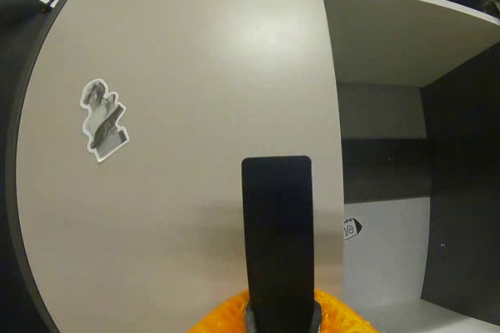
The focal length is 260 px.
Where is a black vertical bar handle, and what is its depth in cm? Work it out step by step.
Position in the image: (275, 176)
Edge pixels: (247, 268), (314, 265)
Size in the image = sqrt((314 - 247)**2 + (268 - 265)**2) = 67 px
Actual size ~ 2.7 cm
Distance = focal length * actual size / size in the image = 260 * 2.7 / 67 = 10.5 cm
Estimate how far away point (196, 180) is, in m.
0.133
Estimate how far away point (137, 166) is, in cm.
13.2
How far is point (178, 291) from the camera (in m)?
0.131
